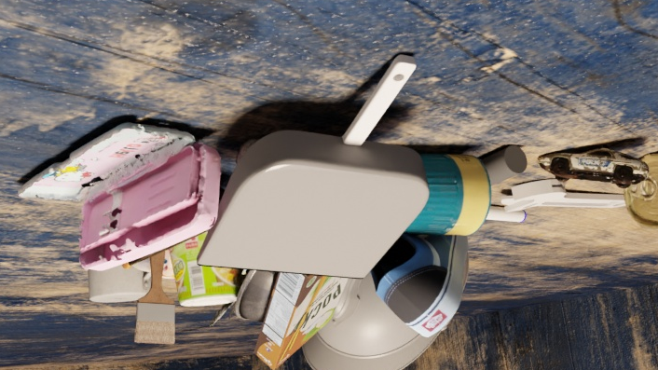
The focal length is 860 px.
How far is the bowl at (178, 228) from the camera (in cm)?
83.5
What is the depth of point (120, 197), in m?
0.688
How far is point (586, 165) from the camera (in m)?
0.893
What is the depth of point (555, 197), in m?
1.117
